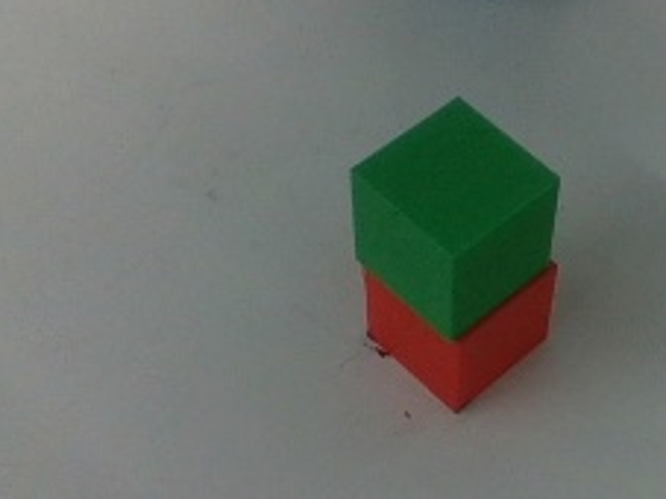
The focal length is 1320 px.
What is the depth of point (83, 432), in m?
0.485
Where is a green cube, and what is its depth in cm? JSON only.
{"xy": [453, 192], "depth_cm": 43.1}
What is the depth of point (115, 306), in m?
0.515
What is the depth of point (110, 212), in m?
0.539
